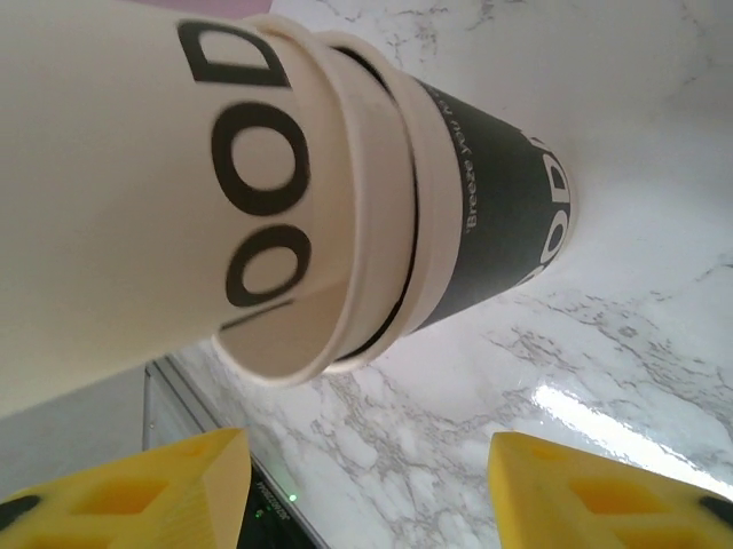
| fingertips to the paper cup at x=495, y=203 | 6.6 cm |
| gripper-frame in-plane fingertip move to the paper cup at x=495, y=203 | 3.1 cm to the right; 4.2 cm up |
